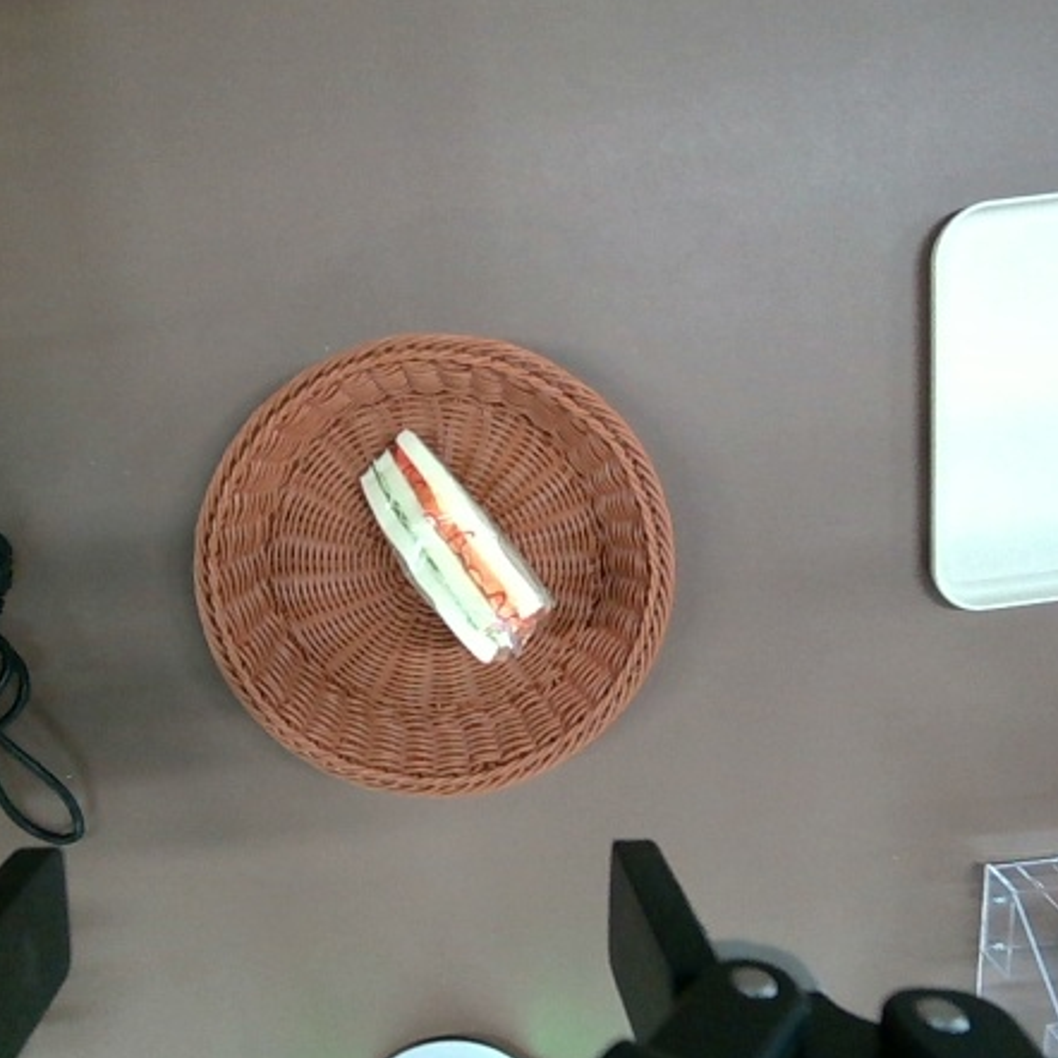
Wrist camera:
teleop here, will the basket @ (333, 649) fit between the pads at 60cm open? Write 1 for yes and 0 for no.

1

